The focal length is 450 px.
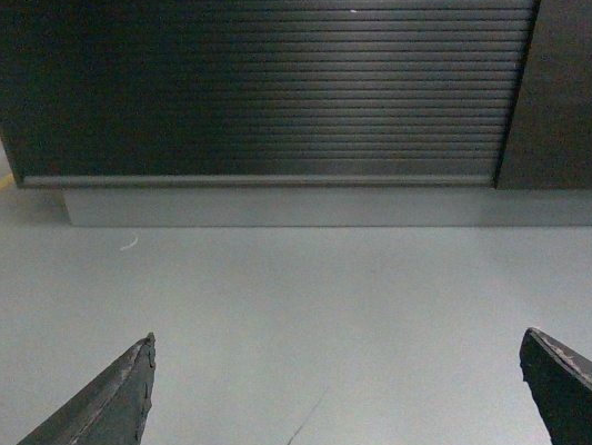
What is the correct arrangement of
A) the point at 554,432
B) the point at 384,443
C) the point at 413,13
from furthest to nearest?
1. the point at 413,13
2. the point at 384,443
3. the point at 554,432

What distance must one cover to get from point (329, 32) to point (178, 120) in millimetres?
425

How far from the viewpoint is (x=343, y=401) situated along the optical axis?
773 mm

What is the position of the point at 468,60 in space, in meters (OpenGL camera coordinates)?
(0.403, 0.378, -1.069)

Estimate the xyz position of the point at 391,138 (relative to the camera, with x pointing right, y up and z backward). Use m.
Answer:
(0.243, 0.213, -1.153)

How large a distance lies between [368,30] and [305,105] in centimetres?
21.7

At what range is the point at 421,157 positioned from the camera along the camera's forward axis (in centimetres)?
117.2

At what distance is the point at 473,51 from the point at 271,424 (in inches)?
36.35

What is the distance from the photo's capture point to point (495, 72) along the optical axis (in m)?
1.079

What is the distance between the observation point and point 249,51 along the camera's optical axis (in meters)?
1.068

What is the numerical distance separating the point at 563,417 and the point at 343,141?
1.107 meters

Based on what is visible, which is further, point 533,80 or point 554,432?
point 533,80

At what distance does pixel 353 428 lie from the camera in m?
0.724

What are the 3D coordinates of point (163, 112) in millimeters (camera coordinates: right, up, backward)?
(-333, 275, -1139)

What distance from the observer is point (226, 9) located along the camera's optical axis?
1029mm

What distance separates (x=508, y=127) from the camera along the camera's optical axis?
1.135 m

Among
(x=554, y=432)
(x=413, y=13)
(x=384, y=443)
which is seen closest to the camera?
(x=554, y=432)

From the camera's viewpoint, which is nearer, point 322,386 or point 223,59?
point 322,386

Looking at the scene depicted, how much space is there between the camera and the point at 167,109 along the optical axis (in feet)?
3.727

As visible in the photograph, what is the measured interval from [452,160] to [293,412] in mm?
765

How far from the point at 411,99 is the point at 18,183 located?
1063mm

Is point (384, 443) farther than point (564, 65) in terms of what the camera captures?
No

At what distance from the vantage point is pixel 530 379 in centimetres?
9.9
